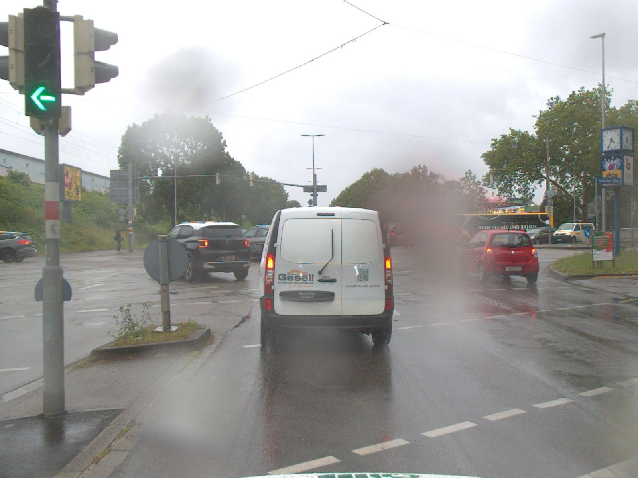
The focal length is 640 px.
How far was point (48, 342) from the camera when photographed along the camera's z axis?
17.5 feet

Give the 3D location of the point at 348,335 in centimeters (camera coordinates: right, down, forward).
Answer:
(36, 111, 775)

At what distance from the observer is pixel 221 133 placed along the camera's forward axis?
66.8 m

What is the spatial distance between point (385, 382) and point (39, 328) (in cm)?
410

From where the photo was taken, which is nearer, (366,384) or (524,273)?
(366,384)

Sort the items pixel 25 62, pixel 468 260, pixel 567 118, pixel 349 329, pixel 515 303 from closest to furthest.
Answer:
pixel 25 62
pixel 349 329
pixel 515 303
pixel 468 260
pixel 567 118

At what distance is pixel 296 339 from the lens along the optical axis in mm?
7726

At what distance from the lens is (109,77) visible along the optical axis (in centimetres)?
545

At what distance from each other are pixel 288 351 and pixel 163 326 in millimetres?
2111

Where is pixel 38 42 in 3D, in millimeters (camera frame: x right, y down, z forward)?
(-2209, -1481, 5122)

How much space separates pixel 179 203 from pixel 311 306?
6198 centimetres

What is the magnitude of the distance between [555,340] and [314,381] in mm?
3511

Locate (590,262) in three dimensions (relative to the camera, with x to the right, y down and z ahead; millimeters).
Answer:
(9528, 799, 22339)

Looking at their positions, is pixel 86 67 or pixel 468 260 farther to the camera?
pixel 468 260

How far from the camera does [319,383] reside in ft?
25.1

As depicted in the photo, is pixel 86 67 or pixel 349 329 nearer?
pixel 86 67

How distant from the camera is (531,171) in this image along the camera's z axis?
243 ft

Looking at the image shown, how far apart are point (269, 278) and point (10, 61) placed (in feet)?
12.0

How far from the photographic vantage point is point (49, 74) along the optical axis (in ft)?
16.8

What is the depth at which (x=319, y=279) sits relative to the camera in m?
7.80

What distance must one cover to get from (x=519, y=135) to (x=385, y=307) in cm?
6921

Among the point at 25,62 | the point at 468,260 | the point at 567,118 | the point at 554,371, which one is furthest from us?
the point at 567,118

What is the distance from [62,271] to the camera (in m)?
5.34
